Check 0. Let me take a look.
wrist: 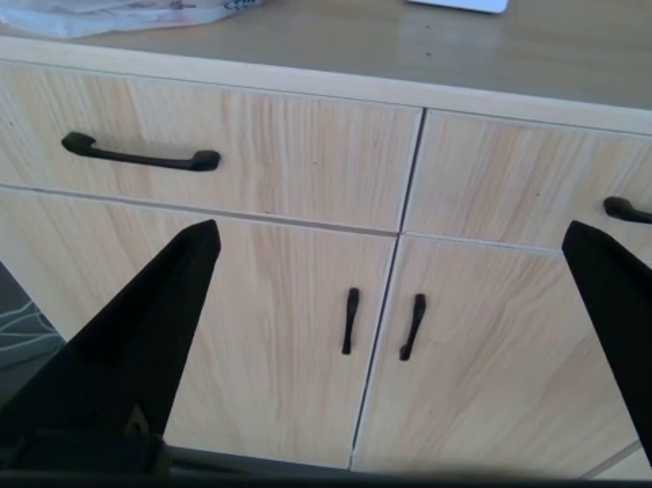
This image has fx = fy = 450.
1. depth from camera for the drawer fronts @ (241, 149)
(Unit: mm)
360 millimetres.
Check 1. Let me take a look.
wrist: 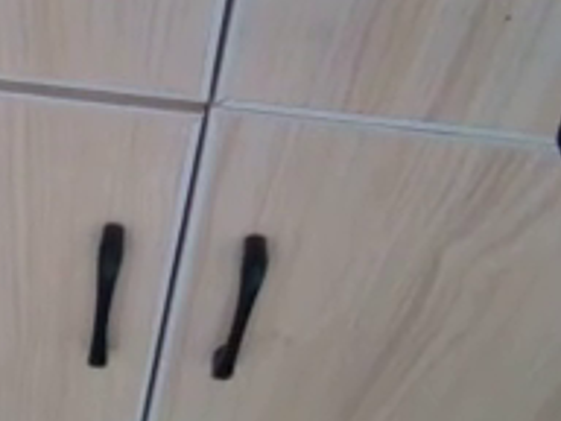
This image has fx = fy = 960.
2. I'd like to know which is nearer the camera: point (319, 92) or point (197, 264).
Point (319, 92).
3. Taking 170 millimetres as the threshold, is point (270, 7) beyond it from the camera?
Yep.
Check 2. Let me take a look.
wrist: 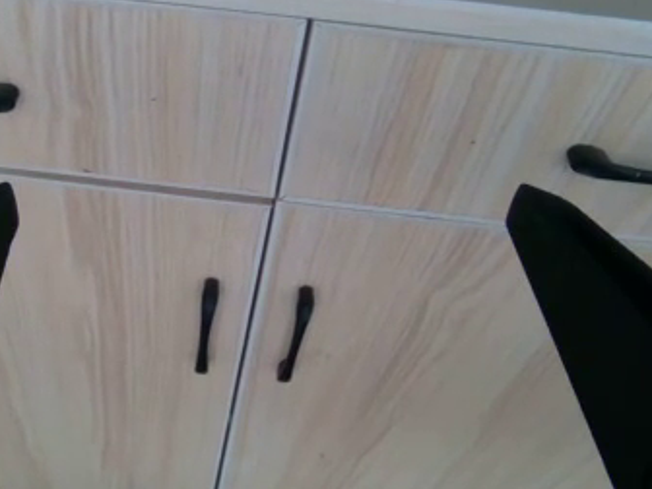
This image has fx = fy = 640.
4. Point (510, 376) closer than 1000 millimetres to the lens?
Yep.
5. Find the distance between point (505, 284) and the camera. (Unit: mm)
481 millimetres.
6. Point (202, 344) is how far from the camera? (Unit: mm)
518 millimetres.
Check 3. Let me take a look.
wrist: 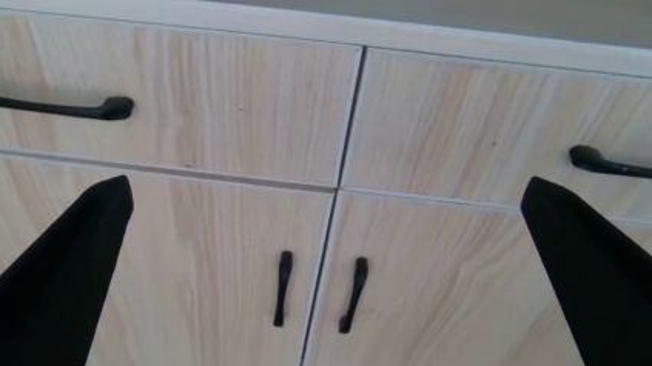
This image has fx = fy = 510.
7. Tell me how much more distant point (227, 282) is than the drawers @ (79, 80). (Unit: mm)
162 millimetres.
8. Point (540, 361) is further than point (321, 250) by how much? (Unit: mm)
138 millimetres.
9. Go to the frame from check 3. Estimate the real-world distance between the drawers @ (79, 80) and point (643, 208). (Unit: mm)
432 millimetres.
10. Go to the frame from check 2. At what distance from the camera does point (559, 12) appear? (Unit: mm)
322 millimetres.
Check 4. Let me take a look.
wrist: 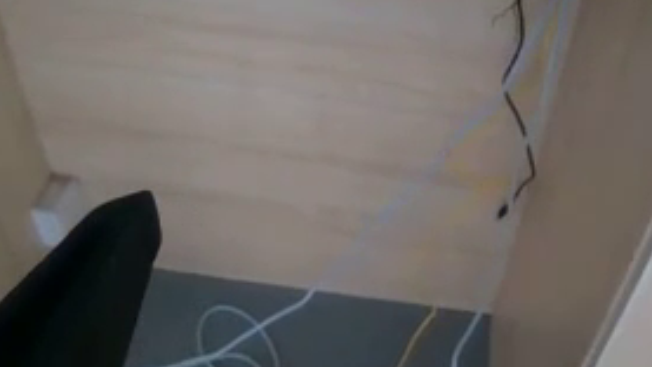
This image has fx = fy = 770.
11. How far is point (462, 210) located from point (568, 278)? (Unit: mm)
428 millimetres.
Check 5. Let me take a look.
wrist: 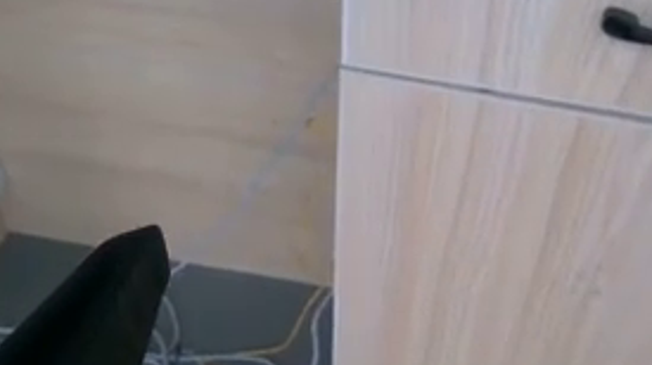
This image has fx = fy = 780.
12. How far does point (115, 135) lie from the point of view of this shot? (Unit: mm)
1269 millimetres.
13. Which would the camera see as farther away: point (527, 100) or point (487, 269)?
Point (487, 269).
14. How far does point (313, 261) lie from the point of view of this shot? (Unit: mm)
1352 millimetres.
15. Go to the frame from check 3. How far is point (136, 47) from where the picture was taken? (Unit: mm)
326 millimetres.
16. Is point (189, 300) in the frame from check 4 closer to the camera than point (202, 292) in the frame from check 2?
Nope.
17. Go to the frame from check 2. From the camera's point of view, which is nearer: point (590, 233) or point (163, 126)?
Point (590, 233).
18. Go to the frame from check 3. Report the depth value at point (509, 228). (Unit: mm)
436 millimetres.
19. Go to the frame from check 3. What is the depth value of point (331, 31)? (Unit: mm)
314 millimetres.
